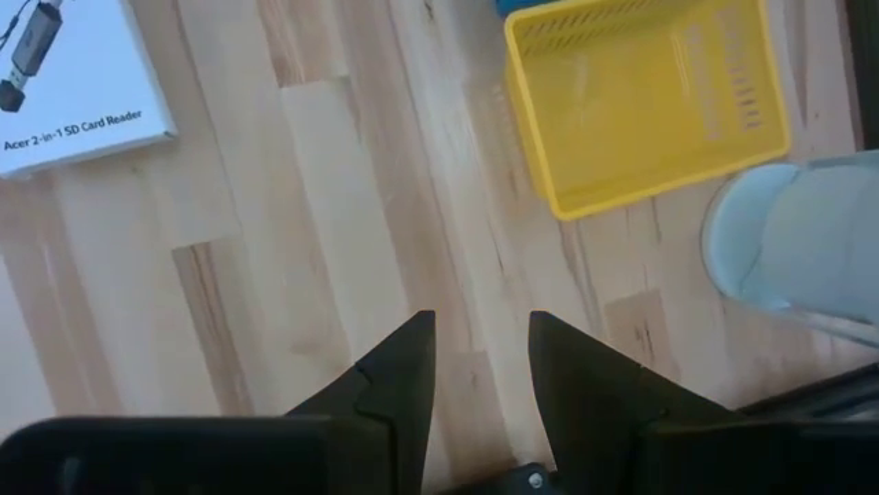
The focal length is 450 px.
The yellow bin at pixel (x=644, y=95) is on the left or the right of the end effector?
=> Right!
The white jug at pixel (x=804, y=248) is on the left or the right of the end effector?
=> Right!
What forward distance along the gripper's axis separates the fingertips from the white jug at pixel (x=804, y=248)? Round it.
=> Approximately 14 cm.
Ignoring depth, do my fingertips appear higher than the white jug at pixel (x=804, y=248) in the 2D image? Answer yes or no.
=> No.
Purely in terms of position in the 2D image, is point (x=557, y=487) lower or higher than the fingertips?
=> Lower.
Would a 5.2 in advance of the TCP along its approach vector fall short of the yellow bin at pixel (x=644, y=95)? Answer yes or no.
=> Yes
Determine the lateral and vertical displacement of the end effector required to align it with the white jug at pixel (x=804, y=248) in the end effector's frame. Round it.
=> Right 19 cm, down 3 cm.
